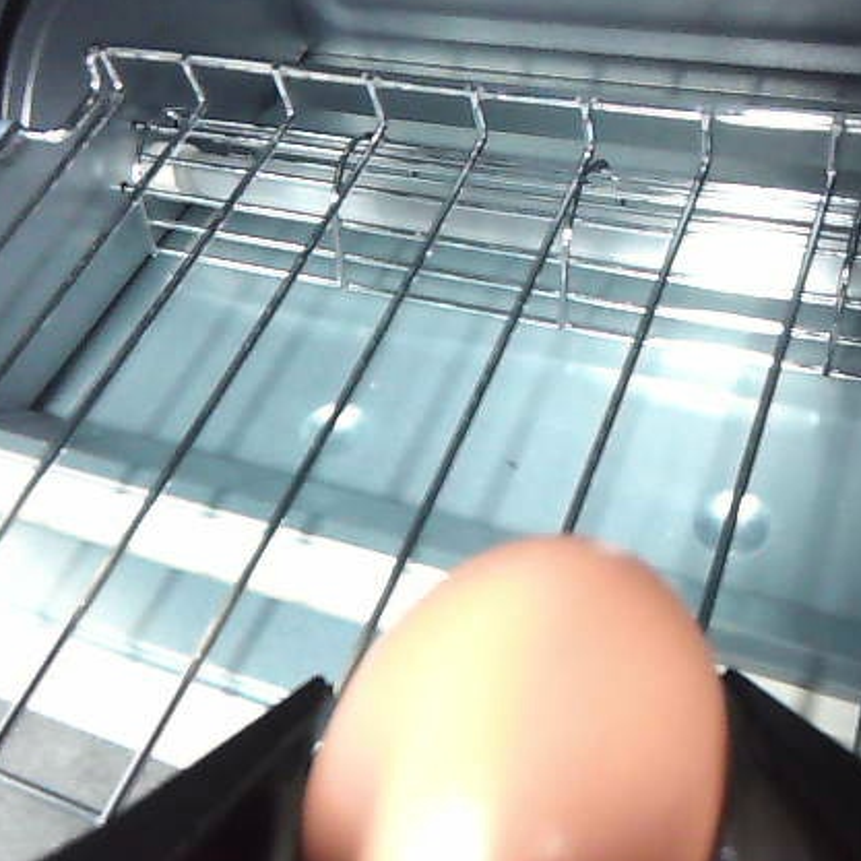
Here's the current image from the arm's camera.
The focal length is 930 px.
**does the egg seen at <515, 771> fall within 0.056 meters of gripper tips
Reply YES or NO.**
YES

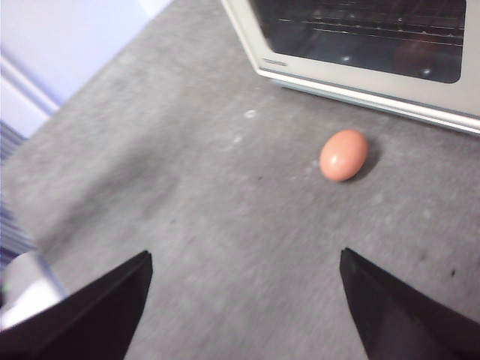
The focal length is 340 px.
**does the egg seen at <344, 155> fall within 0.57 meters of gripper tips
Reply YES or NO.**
YES

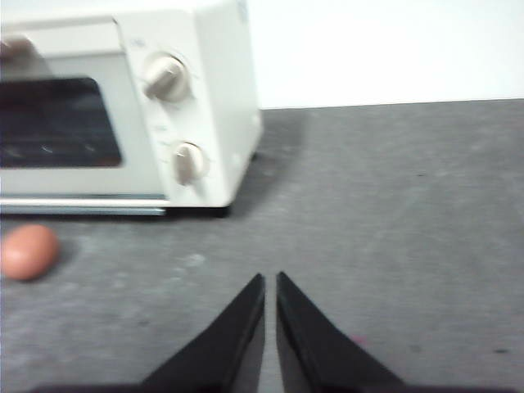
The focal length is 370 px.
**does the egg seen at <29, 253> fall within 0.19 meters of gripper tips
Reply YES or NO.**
NO

